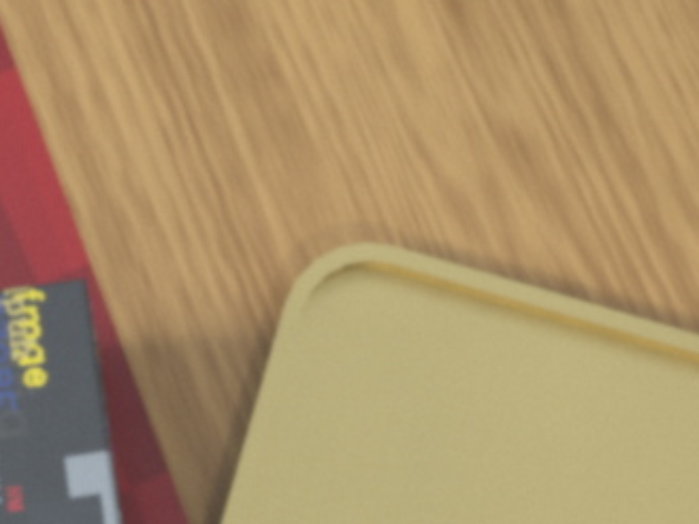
Query: Length of the straight line joining point (563, 508) and point (131, 441)?
1. 1.6in 2. 4.4in 3. 7.3in 4. 2.6in
Result: 2. 4.4in
Query: Length of the straight line joining point (324, 52) and point (354, 28)?
Result: 0.4in
Query: Length of the straight line joining point (384, 295) and point (52, 88)?
1. 4.1in 2. 2.1in
Result: 1. 4.1in
Query: distance from camera to point (563, 508)?
1. 16.6in 2. 30.5in
Result: 1. 16.6in
Query: Let me know whether point (324, 52) is farther from the camera than 30in.
1. Yes 2. No
Result: 2. No
